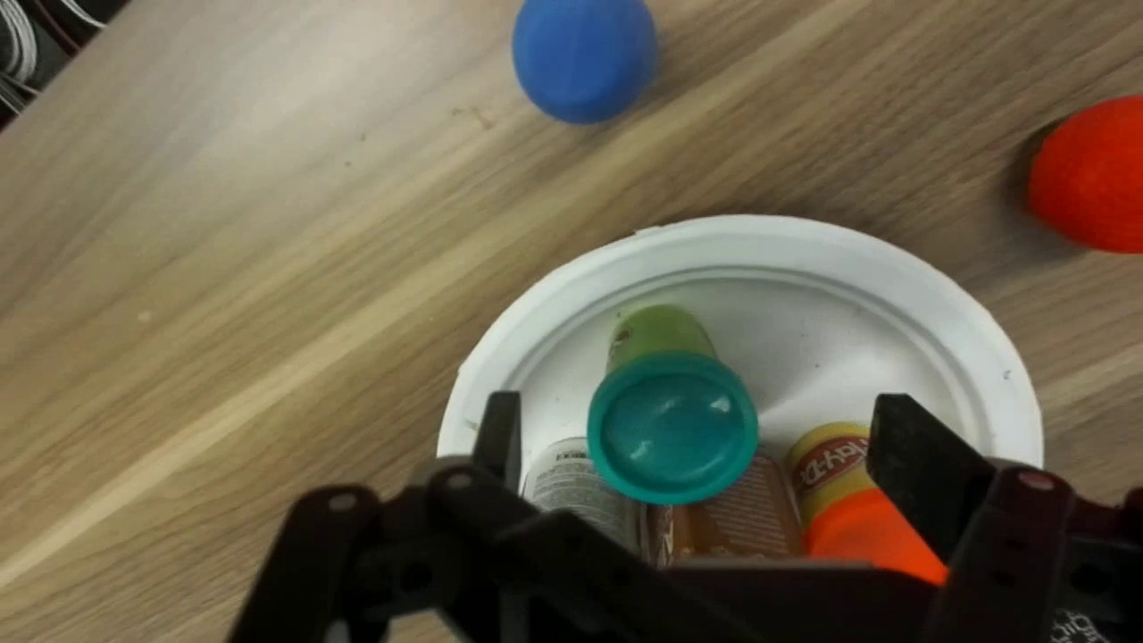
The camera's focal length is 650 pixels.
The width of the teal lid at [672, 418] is 5 centimetres.
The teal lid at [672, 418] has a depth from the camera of 19 centimetres.
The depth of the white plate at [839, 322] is 23 centimetres.
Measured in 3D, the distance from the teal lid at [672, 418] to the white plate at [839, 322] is 8 centimetres.
